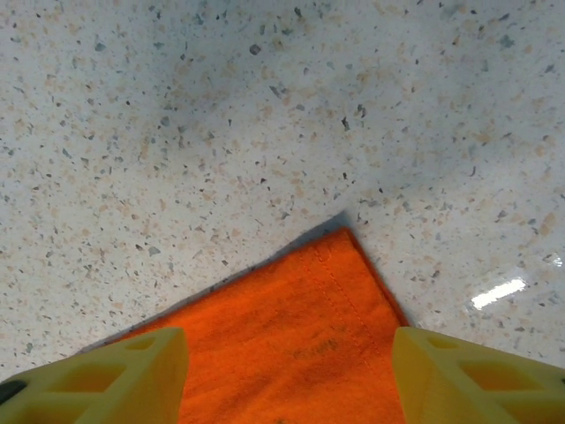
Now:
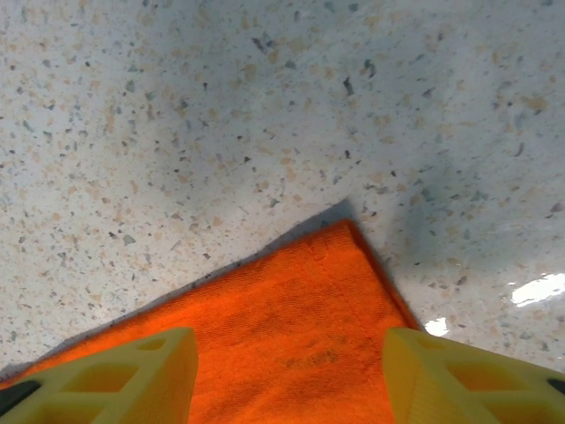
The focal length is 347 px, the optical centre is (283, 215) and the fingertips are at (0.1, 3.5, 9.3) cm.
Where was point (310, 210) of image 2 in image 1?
[314, 220]
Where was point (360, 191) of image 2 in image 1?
[355, 204]
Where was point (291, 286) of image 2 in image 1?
[299, 285]
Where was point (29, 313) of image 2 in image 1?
[48, 324]
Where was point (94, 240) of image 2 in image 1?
[121, 252]
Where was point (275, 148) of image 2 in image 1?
[287, 171]
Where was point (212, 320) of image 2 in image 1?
[228, 319]
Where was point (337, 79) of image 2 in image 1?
[337, 118]
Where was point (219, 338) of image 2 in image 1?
[234, 335]
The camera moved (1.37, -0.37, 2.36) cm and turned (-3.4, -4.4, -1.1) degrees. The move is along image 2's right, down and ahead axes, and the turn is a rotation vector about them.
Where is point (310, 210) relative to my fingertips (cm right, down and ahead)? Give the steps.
Match in image 1: (314, 220)
Lens distortion: small
Without the rotation = (314, 220) rotated by (3.4, 4.4, 1.1) degrees = (341, 200)
Shift in x = 341 - 310 = 31 px
Pixels from centre = 341 - 283 = 58 px
Depth = (focal length · move right - pixels from centre · move ahead) / shift = (347 · 1.37 - 58 · 2.36) / 31 = (475.39 - 136.88) / 31 = 338.51 / 31 = 10.9 cm
Right of the camera = (x - centre x) · depth / focal length = (310 - 283) · 10.9 / 347 = 0.8 cm
Down from the camera = (y - centre y) · depth / focal length = (210 - 215) · 10.9 / 347 = -0.2 cm
Offset = (right, down, depth) - fingertips = (0.8, -0.2, 10.9) - (0.1, 3.5, 9.3) = (0.7, -3.7, 1.6) cm
Would the fingertips close on that exact spot? no
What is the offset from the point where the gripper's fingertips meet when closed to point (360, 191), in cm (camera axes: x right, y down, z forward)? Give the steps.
Match in image 1: (355, 204)
Lens distortion: small
Without the rotation = (355, 204) rotated by (3.4, 4.4, 1.1) degrees = (384, 185)
Shift in x = 384 - 360 = 24 px
Pixels from centre = 384 - 283 = 101 px
Depth = (focal length · move right - pixels from centre · move ahead) / shift = (347 · 1.37 - 101 · 2.36) / 24 = (475.39 - 238.36) / 24 = 237.03 / 24 = 9.9 cm
Right of the camera = (x - centre x) · depth / focal length = (360 - 283) · 9.9 / 347 = 2.2 cm
Down from the camera = (y - centre y) · depth / focal length = (191 - 215) · 9.9 / 347 = -0.7 cm
Offset = (right, down, depth) - fingertips = (2.2, -0.7, 9.9) - (0.1, 3.5, 9.3) = (2.1, -4.2, 0.6) cm
Would the fingertips close on that exact spot? no
